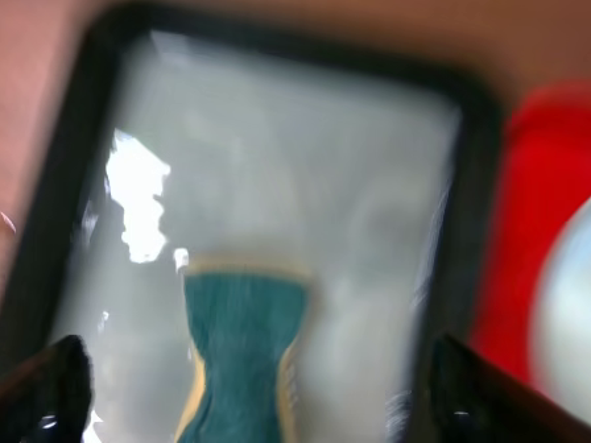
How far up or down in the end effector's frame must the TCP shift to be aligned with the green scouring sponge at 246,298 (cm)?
Go 4.1 centimeters down.

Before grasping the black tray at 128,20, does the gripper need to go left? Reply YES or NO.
YES

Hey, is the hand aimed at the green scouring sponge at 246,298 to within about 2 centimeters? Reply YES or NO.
NO

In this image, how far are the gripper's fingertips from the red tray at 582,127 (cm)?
roughly 20.5 centimeters

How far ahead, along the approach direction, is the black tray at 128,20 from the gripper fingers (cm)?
Looks like 14.9 centimeters.

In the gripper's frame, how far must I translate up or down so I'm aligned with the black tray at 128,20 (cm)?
The gripper should go 6.3 centimeters up.

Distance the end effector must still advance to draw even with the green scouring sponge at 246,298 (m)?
Roughly 0.074 meters.

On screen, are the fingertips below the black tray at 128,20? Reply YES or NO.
YES.

